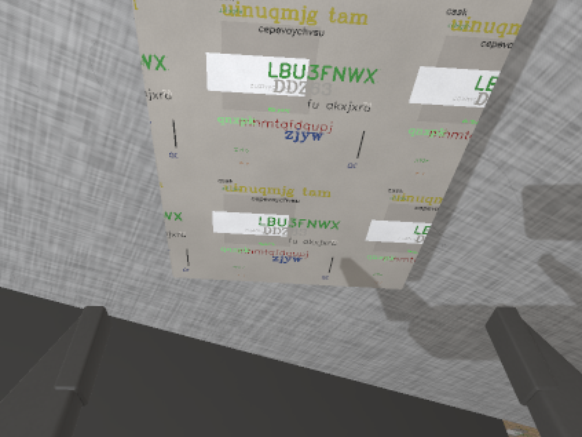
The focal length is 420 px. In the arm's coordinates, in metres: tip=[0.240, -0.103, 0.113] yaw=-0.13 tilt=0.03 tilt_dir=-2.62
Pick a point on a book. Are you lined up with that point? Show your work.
Book: pixel (317, 105)
Spot straight below the gripper: (290, 107)
Gap right in the picture ≈ 0.012 m
Gap up in the picture ≈ 0.002 m
Picture right, in the arm's axes = (cos(yaw), sin(yaw)) = (cos(-0.13), sin(-0.13)) = (0.992, -0.130)
Picture up, in the arm's axes = (-sin(yaw), cos(yaw)) = (0.130, 0.992)
Move = gap right · picture right + gap up · picture up = 0.012 · (0.992, -0.130) + 0.002 · (0.130, 0.992) = (0.012, 0.000) m
Goal = tip + move = (0.240, -0.103) + (0.012, 0.000) = (0.252, -0.103) m
Length of the move = √(0.012² + 0.000²) = 0.012 m
Lined up (within 0.02 m)? 0.012 < 0.02, so yes
